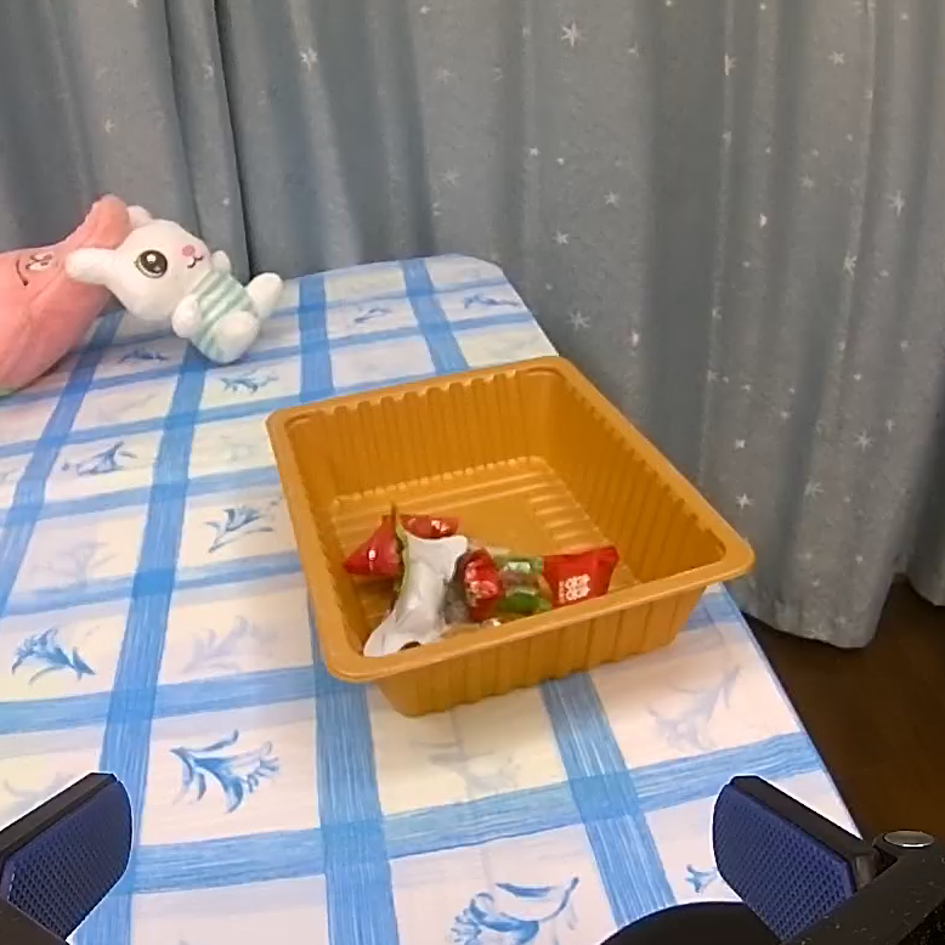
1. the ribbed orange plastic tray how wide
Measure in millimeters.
211 mm
